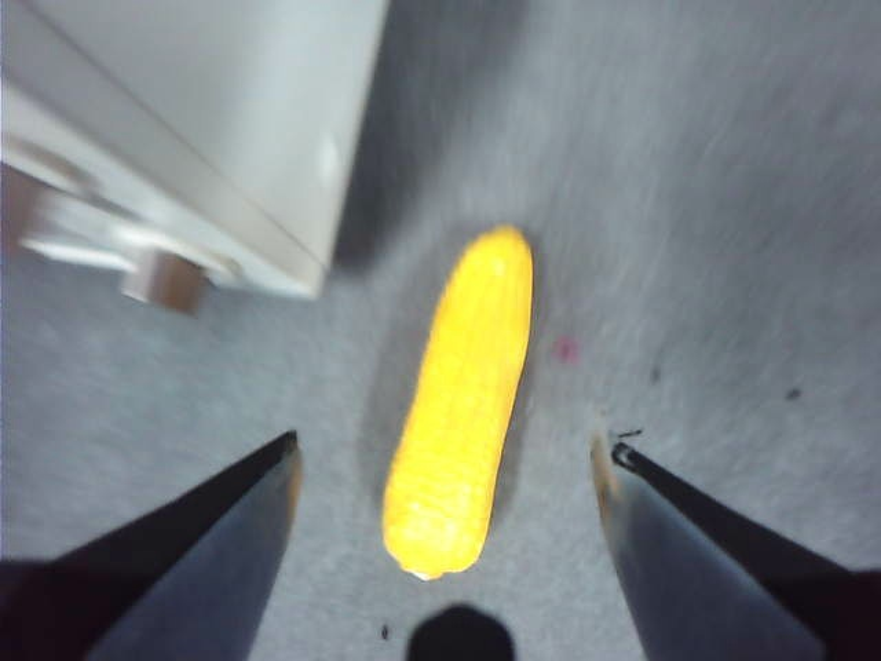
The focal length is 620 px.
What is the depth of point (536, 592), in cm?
24.5
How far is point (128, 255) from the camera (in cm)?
18.3
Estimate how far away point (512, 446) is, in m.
0.26
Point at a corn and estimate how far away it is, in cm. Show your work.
Position in the image: (460, 391)
Opposite edges: (421, 579), (497, 228)
Span in the image = √((497 - 421)² + (579 - 228)²) = 359 px
Physical span ≈ 13.6 cm
Depth = focal length · physical span / span in the image = 620 · 13.6 / 359 = 23.5 cm
